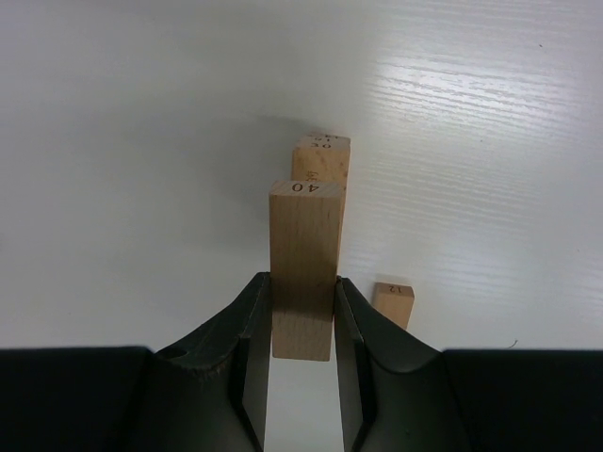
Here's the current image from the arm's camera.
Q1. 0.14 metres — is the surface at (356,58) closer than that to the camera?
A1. no

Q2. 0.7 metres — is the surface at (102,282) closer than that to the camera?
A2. yes

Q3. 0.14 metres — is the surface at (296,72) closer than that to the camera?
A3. no

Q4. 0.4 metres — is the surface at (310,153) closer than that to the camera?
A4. yes

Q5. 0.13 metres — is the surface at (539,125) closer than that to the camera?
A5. no

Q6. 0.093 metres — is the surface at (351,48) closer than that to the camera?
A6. no

